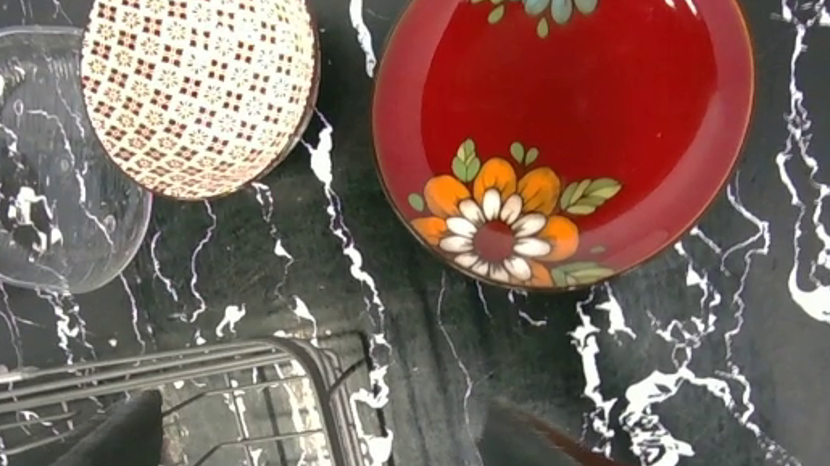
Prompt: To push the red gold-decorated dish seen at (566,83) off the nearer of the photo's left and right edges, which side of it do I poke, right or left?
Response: left

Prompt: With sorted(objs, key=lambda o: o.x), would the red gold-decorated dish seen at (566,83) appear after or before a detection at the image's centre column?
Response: after

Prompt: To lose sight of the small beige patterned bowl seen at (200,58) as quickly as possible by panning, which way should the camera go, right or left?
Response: right

